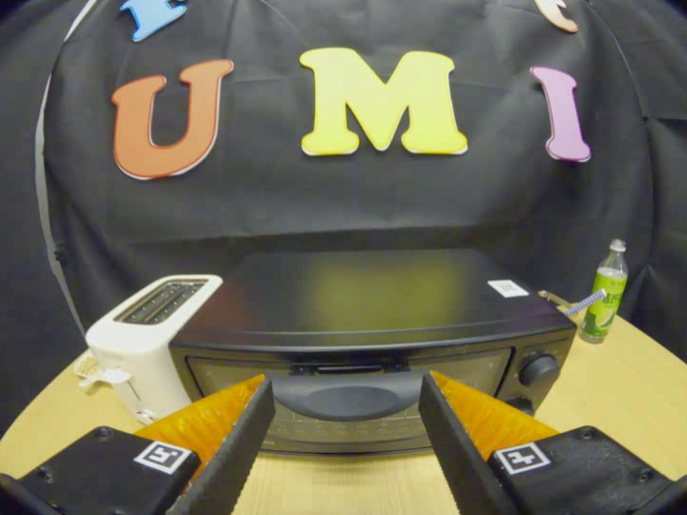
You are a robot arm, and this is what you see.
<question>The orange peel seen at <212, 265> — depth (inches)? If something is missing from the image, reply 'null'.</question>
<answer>null</answer>
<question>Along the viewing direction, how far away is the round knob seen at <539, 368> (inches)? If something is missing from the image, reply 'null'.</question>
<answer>It's 7.2 inches away.</answer>
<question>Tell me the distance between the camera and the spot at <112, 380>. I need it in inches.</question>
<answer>8.8 inches.</answer>
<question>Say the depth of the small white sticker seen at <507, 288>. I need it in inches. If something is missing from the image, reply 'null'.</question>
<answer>Maybe 10.1 inches.</answer>
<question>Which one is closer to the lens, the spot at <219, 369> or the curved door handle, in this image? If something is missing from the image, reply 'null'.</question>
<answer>The curved door handle sits closer.</answer>
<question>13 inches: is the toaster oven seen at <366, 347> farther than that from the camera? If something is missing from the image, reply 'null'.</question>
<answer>nope</answer>
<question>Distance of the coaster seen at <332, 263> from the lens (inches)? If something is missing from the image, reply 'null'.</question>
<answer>null</answer>
